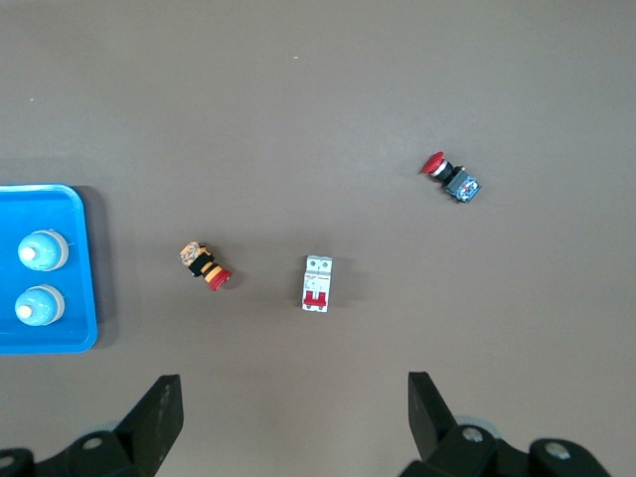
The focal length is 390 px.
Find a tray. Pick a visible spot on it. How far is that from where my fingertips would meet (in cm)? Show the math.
Where the fingertips would meet: at (295, 380), depth ≈ 16.4 cm
Tray: at (43, 206), depth ≈ 59.3 cm
Forward = object depth − fingertip depth = 59.3 − 16.4 = 42.9 cm
Right of the fingertips ≈ -42.1 cm
Down from the fingertips ≈ -11.3 cm
Distance = √(forward² + right² + down²) = √(42.9² + (-42.1)² + (-11.3)²) = 61.2 cm
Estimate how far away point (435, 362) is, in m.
0.603
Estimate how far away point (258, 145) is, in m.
0.570
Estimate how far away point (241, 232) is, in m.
0.588
